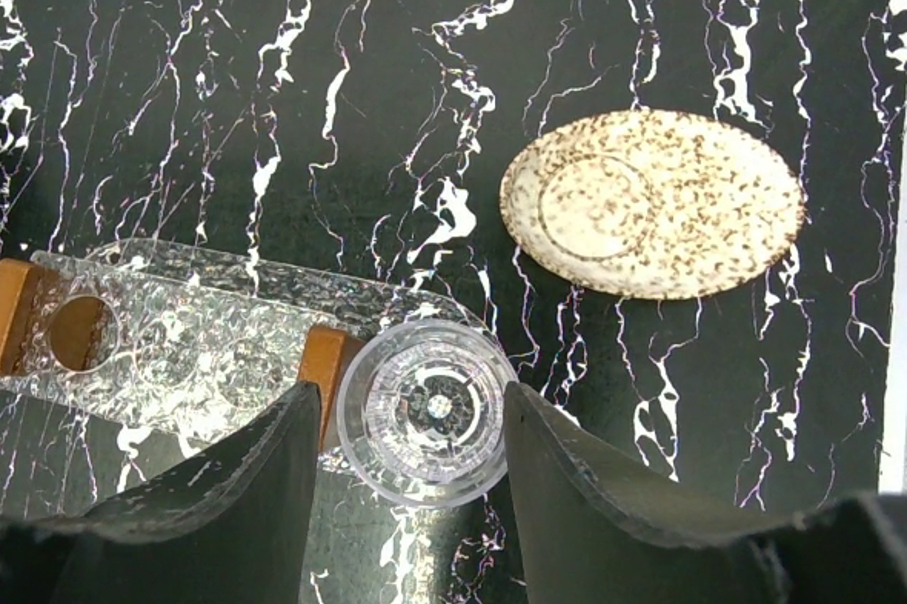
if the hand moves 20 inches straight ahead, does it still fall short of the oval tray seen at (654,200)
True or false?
false
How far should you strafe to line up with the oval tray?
5.6 inches right
